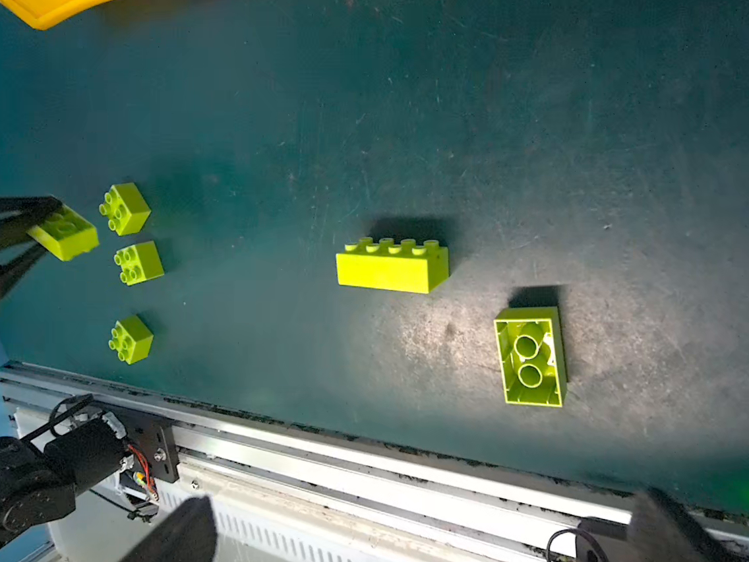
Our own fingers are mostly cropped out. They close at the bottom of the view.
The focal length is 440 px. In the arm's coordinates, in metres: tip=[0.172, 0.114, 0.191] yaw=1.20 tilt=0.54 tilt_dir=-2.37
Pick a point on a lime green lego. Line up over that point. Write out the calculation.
Lime green lego: at (529, 327)
Spot straight below the gripper: (555, 285)
Gap right in the picture: about -0.009 m
Gap up in the picture: about -0.019 m
Picture right, in the arm's axes = (cos(yaw), sin(yaw)) = (cos(1.20), sin(1.20)) = (0.362, 0.932)
Picture up, in the arm's axes = (-sin(yaw), cos(yaw)) = (-0.932, 0.362)
Move = gap right * picture right + gap up * picture up = -0.009 * (0.362, 0.932) + (-0.019) * (-0.932, 0.362) = (0.014, -0.015) m
Goal = tip + move = (0.172, 0.114) + (0.014, -0.015) = (0.186, 0.099) m
Length of the move = sqrt(0.014^2 + (-0.015)^2) = 0.021 m
Lined up before the move (within 0.02 m)? 0.021 >= 0.02, so no
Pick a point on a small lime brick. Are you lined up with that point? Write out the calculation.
Small lime brick: at (124, 206)
Spot straight below the gripper: (555, 285)
Gap right in the picture: about -0.364 m
Gap up in the picture: about 0.020 m
Picture right, in the arm's axes = (cos(yaw), sin(yaw)) = (cos(1.20), sin(1.20)) = (0.362, 0.932)
Picture up, in the arm's axes = (-sin(yaw), cos(yaw)) = (-0.932, 0.362)
Move = gap right * picture right + gap up * picture up = -0.364 * (0.362, 0.932) + 0.020 * (-0.932, 0.362) = (-0.150, -0.332) m
Goal = tip + move = (0.172, 0.114) + (-0.150, -0.332) = (0.022, -0.218) m
Length of the move = sqrt((-0.150)^2 + (-0.332)^2) = 0.364 m
Lined up (within 0.02 m)? 0.364 >= 0.02, so no
